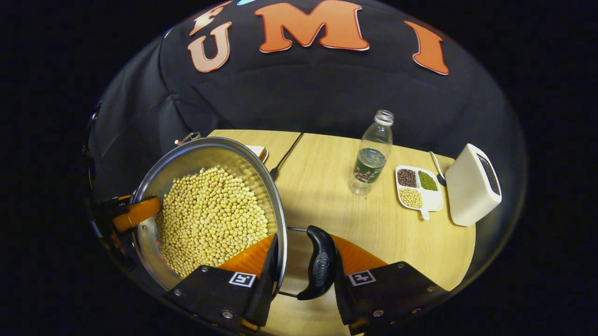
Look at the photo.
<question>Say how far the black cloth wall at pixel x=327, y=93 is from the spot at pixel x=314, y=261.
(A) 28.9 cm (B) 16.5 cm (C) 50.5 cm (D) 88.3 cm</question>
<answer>C</answer>
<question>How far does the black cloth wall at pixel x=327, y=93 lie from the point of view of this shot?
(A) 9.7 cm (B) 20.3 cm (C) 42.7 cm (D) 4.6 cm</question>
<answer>C</answer>
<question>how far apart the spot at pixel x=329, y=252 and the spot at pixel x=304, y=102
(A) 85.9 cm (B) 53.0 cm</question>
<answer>B</answer>
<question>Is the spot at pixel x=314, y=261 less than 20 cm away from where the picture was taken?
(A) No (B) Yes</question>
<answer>B</answer>
